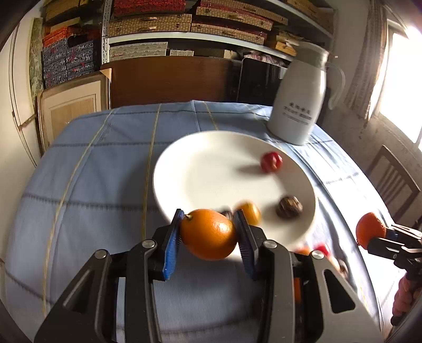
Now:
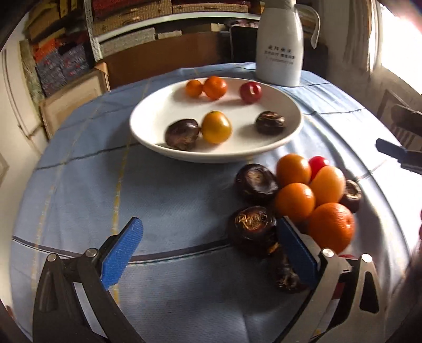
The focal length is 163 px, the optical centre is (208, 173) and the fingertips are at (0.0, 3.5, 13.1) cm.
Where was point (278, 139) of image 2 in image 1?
[297, 232]
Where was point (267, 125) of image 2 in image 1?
[287, 214]
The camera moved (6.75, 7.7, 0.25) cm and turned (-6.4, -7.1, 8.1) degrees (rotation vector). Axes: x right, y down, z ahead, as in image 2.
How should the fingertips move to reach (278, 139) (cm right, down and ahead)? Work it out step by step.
In image 1: (297, 232)
Lens distortion: too large to triangulate
Estimated depth: about 18.6 cm
Right of the camera: about 8.7 cm
Down from the camera: about -4.2 cm
Offset = (right, down, depth) - fingertips = (8.7, -4.2, 18.6) - (0.0, 3.5, 13.1) = (8.7, -7.7, 5.5) cm
Between the fingers? no
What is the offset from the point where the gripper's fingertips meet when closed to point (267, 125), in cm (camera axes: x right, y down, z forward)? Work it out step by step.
In image 1: (287, 214)
Lens distortion: too large to triangulate
Estimated depth: about 19.0 cm
Right of the camera: about 7.4 cm
Down from the camera: about -6.0 cm
Offset = (right, down, depth) - fingertips = (7.4, -6.0, 19.0) - (0.0, 3.5, 13.1) = (7.4, -9.5, 5.9) cm
Between the fingers? no
